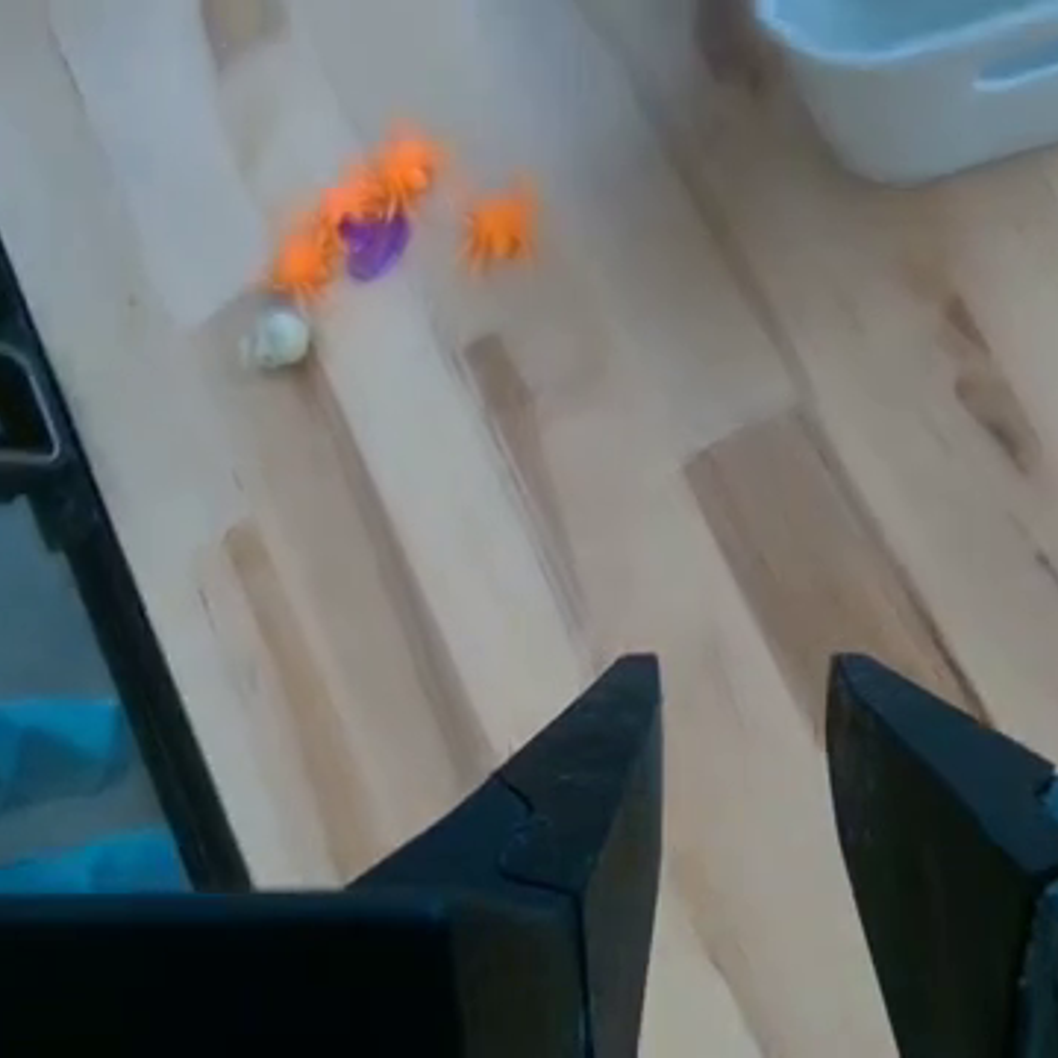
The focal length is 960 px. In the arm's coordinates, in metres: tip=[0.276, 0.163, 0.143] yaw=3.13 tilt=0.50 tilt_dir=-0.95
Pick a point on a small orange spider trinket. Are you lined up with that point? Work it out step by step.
Small orange spider trinket: at (504, 218)
Where the gripper would land: (886, 624)
Gap right in the picture: about -0.110 m
Gap up in the picture: about 0.120 m
Picture right, in the arm's axes = (cos(yaw), sin(yaw)) = (cos(3.13), sin(3.13)) = (-1.000, 0.012)
Picture up, in the arm's axes = (-sin(yaw), cos(yaw)) = (-0.012, -1.000)
Move = gap right * picture right + gap up * picture up = -0.110 * (-1.000, 0.012) + 0.120 * (-0.012, -1.000) = (0.109, -0.121) m
New position = tip + move = (0.276, 0.163) + (0.109, -0.121) = (0.385, 0.042) m
Distance to move = sqrt(0.109^2 + (-0.121)^2) = 0.163 m
Lined up (within 0.02 m)? 0.163 >= 0.02, so no
